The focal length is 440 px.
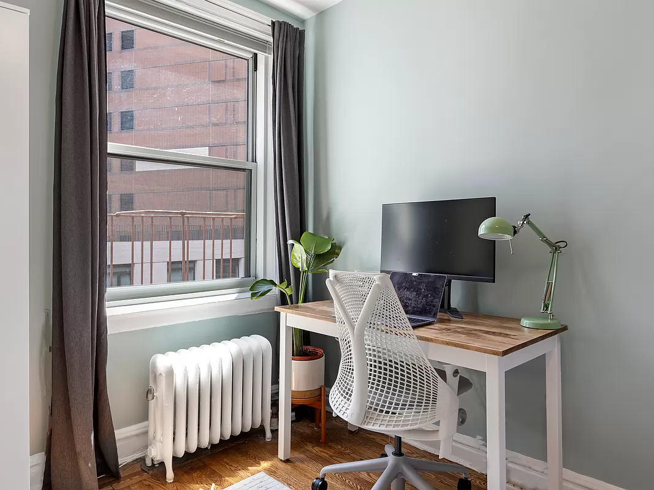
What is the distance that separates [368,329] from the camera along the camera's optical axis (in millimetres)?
1603

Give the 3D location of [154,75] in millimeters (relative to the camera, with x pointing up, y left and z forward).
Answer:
(947, 961, 2496)

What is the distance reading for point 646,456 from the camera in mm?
1674

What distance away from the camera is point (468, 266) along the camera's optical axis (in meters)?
2.01

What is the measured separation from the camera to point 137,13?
2.30m

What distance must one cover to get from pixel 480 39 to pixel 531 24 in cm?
24

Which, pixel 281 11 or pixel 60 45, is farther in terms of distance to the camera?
pixel 281 11

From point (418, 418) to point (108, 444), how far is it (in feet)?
4.84

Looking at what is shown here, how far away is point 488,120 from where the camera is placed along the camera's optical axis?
6.90 ft

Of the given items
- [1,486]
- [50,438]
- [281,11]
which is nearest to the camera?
[1,486]

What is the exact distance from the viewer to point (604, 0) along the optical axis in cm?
174

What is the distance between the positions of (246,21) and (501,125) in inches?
65.9

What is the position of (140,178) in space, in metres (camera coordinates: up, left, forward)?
(0.36, 1.02, 2.45)

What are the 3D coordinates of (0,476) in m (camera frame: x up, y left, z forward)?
(-0.66, 0.94, 1.29)

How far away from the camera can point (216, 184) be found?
2.78m

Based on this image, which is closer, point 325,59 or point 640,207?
point 640,207

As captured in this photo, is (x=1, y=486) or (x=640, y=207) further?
(x=640, y=207)

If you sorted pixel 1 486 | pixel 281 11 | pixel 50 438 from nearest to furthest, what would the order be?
1. pixel 1 486
2. pixel 50 438
3. pixel 281 11

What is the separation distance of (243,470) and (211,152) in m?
1.79

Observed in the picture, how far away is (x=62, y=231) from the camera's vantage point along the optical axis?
1933 mm

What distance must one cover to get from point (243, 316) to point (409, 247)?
3.73ft

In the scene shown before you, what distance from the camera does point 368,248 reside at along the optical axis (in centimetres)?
267

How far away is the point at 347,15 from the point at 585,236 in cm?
194
